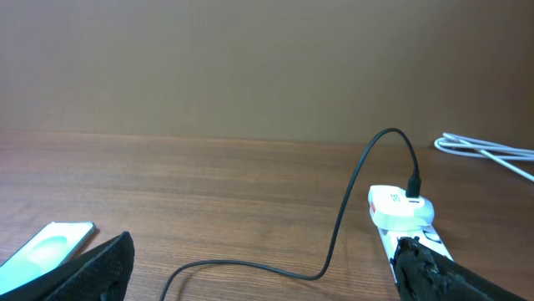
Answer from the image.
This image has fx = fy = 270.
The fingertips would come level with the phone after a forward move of 7.6 inches.
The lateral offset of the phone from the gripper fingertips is 10.3 inches to the left.
